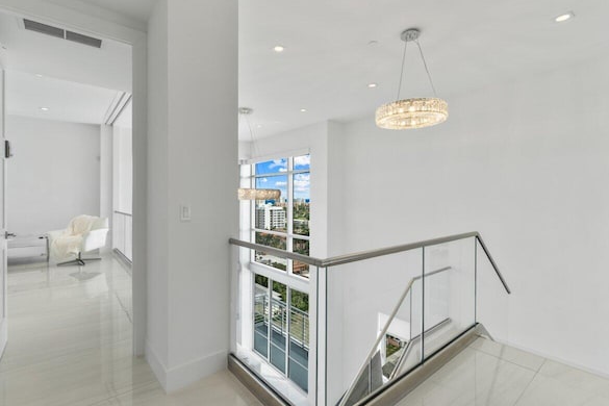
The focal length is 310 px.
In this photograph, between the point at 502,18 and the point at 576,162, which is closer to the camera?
the point at 502,18

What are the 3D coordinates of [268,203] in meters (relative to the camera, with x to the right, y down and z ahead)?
(-1.07, 0.02, 9.09)

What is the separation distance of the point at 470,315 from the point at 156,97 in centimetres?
366

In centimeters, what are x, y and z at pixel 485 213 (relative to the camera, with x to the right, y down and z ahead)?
(264, 16, 463)

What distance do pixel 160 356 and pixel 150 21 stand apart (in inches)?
102

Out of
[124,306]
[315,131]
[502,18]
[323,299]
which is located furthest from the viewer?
[315,131]

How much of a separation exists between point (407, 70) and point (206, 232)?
3.28 meters

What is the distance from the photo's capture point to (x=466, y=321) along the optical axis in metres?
3.33

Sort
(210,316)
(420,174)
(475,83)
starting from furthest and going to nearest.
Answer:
(420,174) → (475,83) → (210,316)

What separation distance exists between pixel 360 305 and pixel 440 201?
10.3ft

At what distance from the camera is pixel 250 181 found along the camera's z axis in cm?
966

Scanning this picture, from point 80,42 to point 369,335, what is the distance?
3.85 metres

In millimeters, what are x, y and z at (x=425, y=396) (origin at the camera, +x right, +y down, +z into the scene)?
(859, 1378, 2252)

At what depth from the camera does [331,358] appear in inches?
83.4

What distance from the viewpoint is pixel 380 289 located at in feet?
9.12

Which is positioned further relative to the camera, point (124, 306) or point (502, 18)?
point (124, 306)

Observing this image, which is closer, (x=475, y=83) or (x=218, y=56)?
(x=218, y=56)

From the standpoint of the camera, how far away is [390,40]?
128 inches

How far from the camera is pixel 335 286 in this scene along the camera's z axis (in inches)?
82.0

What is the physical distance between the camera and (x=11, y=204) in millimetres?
6489

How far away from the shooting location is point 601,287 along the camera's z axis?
12.1 ft

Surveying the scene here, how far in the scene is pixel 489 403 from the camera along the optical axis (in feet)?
7.22

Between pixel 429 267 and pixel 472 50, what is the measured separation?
8.02ft
